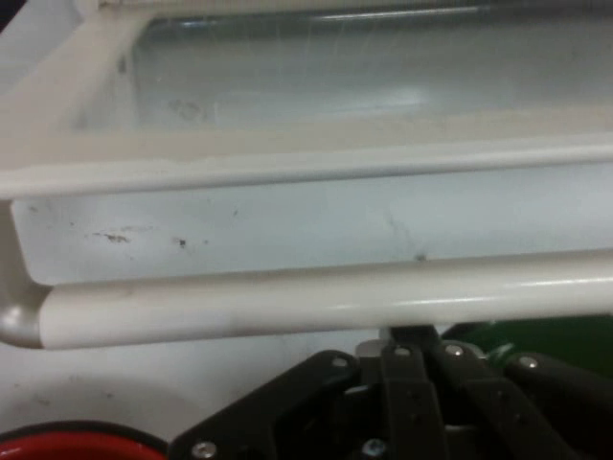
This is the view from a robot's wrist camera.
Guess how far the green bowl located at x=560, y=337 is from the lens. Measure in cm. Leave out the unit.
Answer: 23.2
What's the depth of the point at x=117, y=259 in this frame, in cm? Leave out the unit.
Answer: 30.8
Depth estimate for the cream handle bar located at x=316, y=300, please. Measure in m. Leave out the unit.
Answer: 0.169
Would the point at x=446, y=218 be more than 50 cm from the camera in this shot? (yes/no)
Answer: no
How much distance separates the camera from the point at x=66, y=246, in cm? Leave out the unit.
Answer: 31.3
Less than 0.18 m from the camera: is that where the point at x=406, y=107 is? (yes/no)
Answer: no
